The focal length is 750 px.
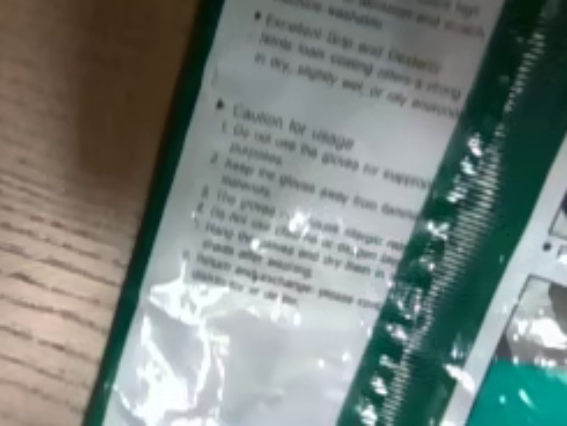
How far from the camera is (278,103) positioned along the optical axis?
150mm

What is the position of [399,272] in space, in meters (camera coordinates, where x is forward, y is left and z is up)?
(0.160, -0.023, -0.012)

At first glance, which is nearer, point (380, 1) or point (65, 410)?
point (380, 1)

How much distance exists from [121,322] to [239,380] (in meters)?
0.028

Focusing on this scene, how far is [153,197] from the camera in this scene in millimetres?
156

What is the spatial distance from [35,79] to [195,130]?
0.037 metres

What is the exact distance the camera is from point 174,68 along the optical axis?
157 millimetres

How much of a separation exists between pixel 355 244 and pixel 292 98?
0.106ft

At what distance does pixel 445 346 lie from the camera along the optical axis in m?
0.164

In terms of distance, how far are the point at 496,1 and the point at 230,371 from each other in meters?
0.090

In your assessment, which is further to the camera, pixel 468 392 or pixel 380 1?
pixel 468 392

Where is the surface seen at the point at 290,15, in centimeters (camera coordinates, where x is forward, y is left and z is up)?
(14.6, -0.1, 3.8)

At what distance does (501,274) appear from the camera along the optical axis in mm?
161

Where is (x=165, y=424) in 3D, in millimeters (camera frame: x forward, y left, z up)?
(165, 26, -47)

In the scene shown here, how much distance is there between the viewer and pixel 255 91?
0.149 meters

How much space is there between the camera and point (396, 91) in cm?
15.0

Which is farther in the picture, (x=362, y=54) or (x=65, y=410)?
(x=65, y=410)

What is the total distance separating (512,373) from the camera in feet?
0.543

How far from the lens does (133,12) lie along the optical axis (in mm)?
154

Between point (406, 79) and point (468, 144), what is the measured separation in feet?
0.058

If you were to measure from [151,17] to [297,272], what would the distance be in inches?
2.40
